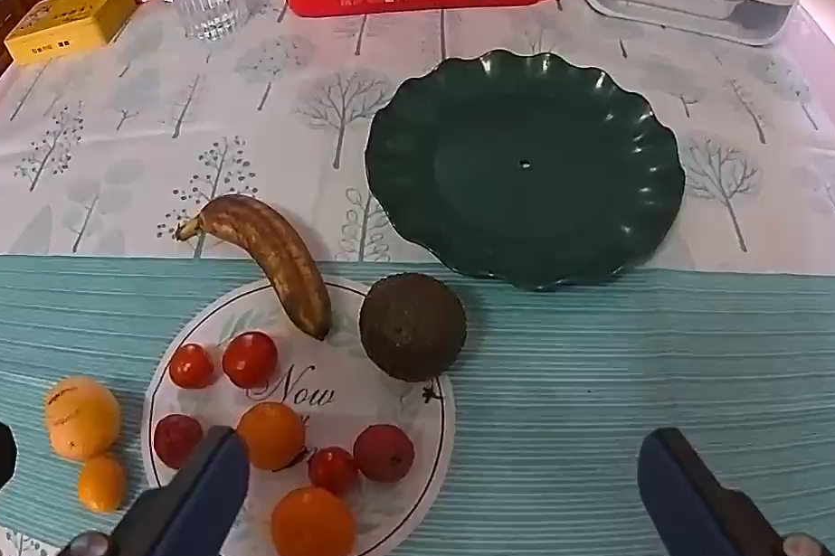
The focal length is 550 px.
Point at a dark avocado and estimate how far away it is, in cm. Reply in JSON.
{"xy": [412, 316], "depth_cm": 30.2}
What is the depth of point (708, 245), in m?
0.387
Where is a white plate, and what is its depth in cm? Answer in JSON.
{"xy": [331, 382], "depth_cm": 33.9}
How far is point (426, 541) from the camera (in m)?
0.288
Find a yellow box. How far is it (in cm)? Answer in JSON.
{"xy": [85, 19], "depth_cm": 52.9}
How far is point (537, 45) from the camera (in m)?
0.517
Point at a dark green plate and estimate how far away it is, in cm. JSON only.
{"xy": [537, 174], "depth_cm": 41.4}
